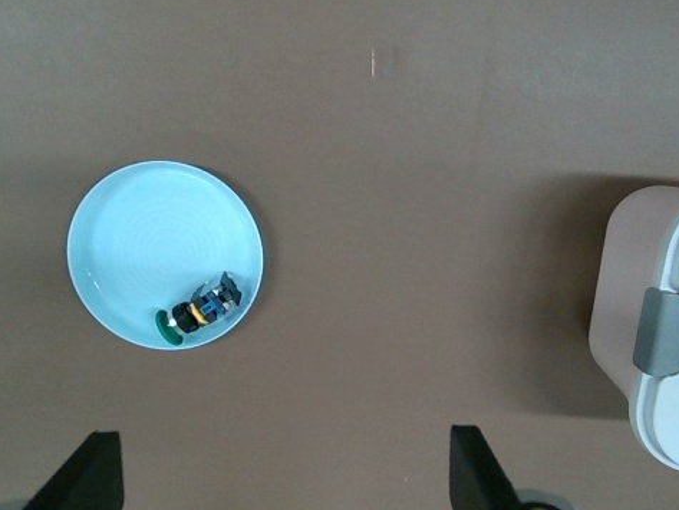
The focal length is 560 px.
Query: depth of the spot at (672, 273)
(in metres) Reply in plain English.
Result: The depth of the spot at (672, 273) is 0.406 metres.
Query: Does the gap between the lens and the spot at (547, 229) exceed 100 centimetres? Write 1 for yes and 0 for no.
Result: 0
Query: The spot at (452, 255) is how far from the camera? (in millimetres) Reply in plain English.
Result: Looking through the camera, the spot at (452, 255) is about 552 millimetres away.
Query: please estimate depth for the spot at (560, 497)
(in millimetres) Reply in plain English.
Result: The depth of the spot at (560, 497) is 625 millimetres.
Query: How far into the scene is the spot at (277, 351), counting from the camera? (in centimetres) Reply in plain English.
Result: The depth of the spot at (277, 351) is 57.1 centimetres.
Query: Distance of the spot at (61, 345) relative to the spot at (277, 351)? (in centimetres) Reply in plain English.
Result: Straight-line distance, the spot at (277, 351) to the spot at (61, 345): 22.1 centimetres.
